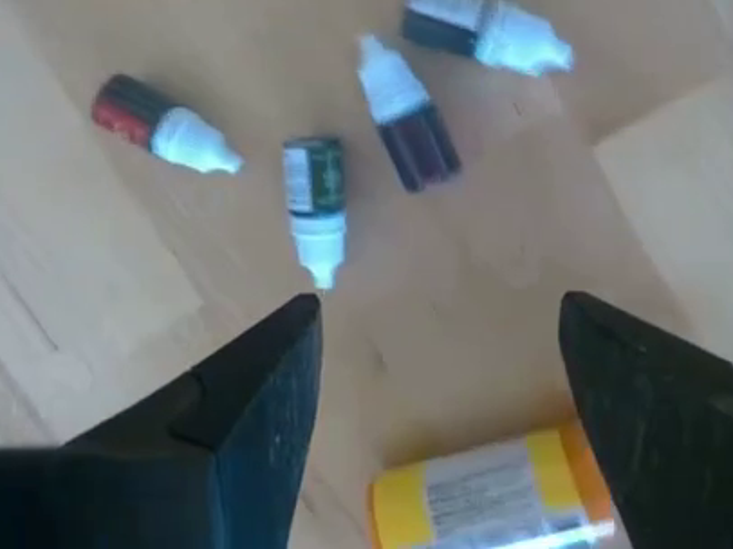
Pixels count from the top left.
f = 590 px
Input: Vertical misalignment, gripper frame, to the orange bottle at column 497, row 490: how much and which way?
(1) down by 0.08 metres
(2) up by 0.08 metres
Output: 1
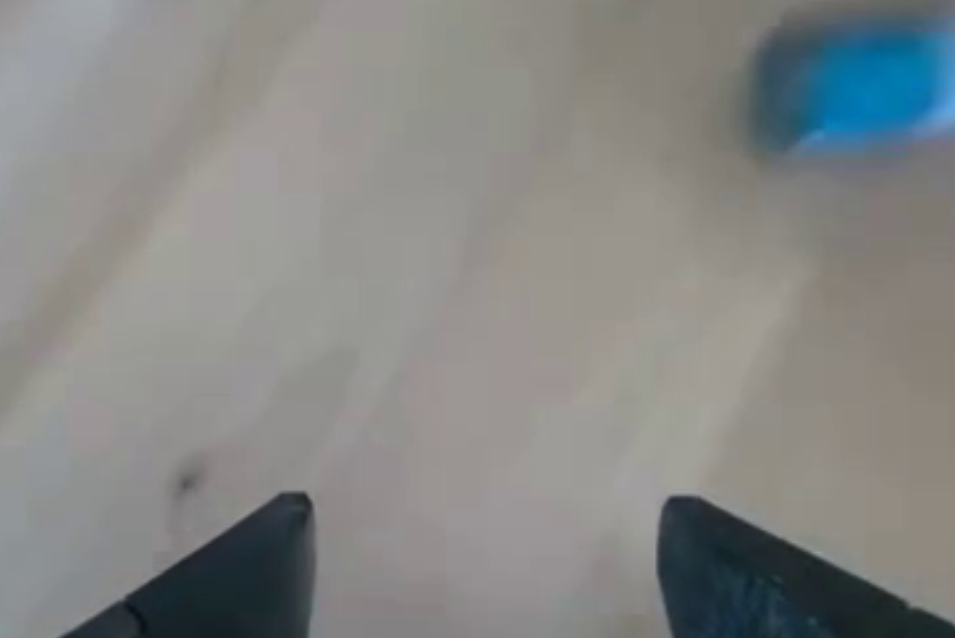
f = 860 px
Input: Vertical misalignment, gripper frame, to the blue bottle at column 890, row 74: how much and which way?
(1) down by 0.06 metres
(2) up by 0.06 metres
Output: 2
